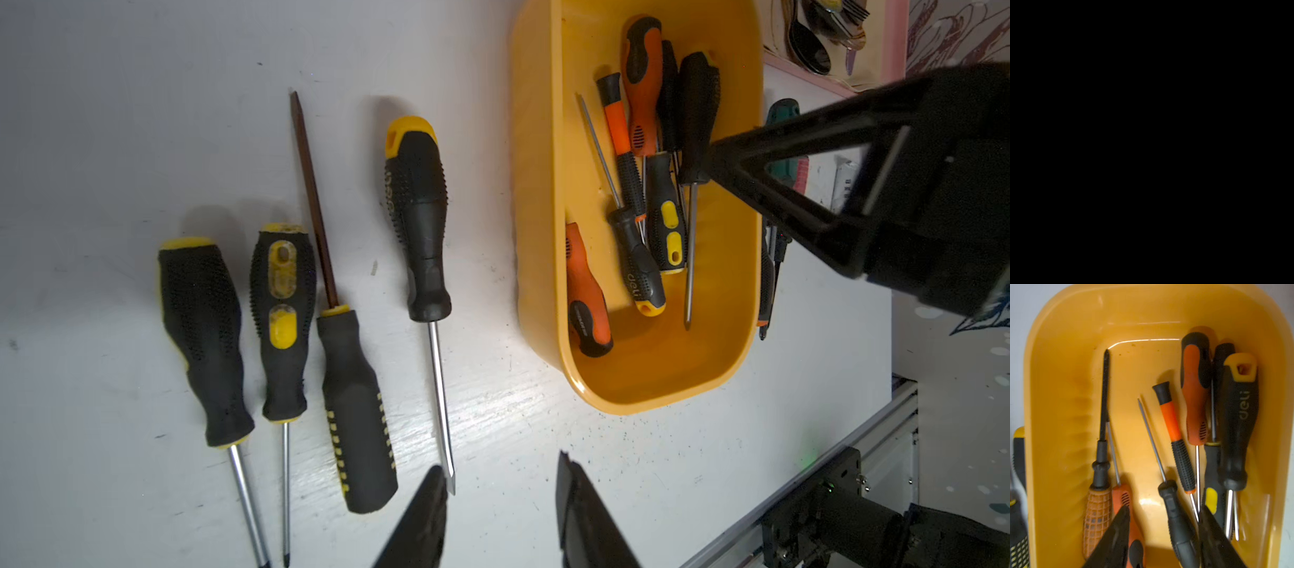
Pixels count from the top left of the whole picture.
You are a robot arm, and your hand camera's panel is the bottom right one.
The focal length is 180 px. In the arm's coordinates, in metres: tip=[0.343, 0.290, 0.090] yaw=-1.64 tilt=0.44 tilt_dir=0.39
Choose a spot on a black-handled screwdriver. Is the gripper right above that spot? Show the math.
Black-handled screwdriver: at (1177, 517)
Where the gripper would land: (1176, 468)
Gap right in the picture ≈ 0.003 m
Gap up in the picture ≈ -0.039 m
Picture right, in the arm's axes = (cos(yaw), sin(yaw)) = (cos(-1.64), sin(-1.64)) = (-0.069, -0.998)
Picture up, in the arm's axes = (-sin(yaw), cos(yaw)) = (0.998, -0.069)
Move = gap right × picture right + gap up × picture up = 0.003 × (-0.069, -0.998) + (-0.039) × (0.998, -0.069) = (-0.039, 0.000) m
Target = tip + move = (0.343, 0.290) + (-0.039, 0.000) = (0.304, 0.290) m
Length of the move = √((-0.039)² + 0.000²) = 0.039 m
Lined up (within 0.02 m)? 0.039 ≥ 0.02, so no
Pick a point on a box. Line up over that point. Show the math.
Box: at (1059, 391)
Where the gripper would land: (1176, 468)
Gap right in the picture ≈ -0.088 m
Gap up in the picture ≈ 0.061 m
Picture right, in the arm's axes = (cos(yaw), sin(yaw)) = (cos(-1.64), sin(-1.64)) = (-0.069, -0.998)
Picture up, in the arm's axes = (-sin(yaw), cos(yaw)) = (0.998, -0.069)
Move = gap right × picture right + gap up × picture up = -0.088 × (-0.069, -0.998) + 0.061 × (0.998, -0.069) = (0.067, 0.084) m
Target = tip + move = (0.343, 0.290) + (0.067, 0.084) = (0.410, 0.374) m
Length of the move = √(0.067² + 0.084²) = 0.107 m
Lined up before the move (within 0.02 m)? 0.107 ≥ 0.02, so no
